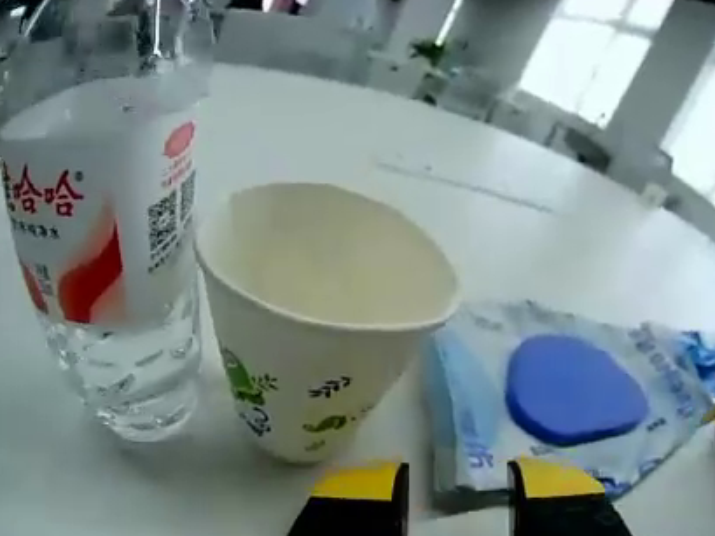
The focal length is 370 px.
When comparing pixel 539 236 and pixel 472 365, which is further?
pixel 539 236

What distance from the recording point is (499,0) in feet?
13.820

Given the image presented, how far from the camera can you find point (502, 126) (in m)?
2.998

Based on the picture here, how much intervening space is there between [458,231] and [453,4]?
5576mm

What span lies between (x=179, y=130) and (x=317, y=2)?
272.4 cm

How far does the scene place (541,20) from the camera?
3398 mm

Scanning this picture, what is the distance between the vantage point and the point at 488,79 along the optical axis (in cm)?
278.5

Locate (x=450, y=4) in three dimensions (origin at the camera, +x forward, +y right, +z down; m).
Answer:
(4.227, 1.041, -3.836)

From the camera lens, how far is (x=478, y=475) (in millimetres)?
119

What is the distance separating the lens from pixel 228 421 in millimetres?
131

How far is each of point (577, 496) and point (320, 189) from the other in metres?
0.119

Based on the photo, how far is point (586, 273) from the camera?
32.6 centimetres

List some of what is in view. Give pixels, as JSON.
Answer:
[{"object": "cream paper cup", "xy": [320, 313]}, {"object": "clear water bottle", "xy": [112, 224]}]

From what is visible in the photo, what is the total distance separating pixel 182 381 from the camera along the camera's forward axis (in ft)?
0.383

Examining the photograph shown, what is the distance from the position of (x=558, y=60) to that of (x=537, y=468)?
433.2cm

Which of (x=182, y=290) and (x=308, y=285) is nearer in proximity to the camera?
(x=182, y=290)

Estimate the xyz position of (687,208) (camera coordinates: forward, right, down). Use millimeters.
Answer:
(1755, 2191, -489)

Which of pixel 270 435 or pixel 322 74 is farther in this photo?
pixel 322 74
